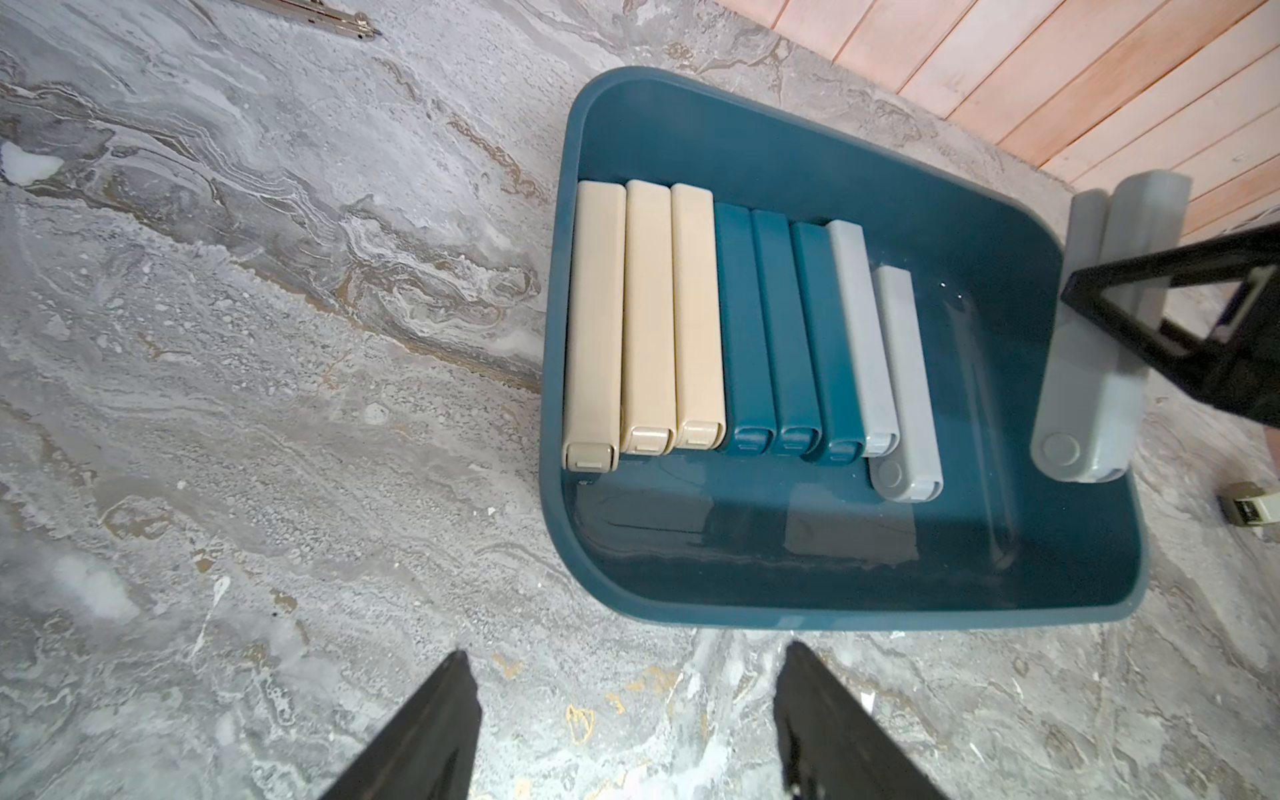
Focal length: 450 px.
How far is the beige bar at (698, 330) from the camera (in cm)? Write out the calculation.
True span ≈ 14.1 cm
Edges: (696, 187), (700, 449)
Span in pixels = sqrt((700 - 696)^2 + (449 - 187)^2) = 262 px
Depth = focal length * true span / span in pixels = 450 * 14.1 / 262 = 24.2 cm
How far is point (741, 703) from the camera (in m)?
0.23
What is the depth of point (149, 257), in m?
0.20
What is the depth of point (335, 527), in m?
0.20
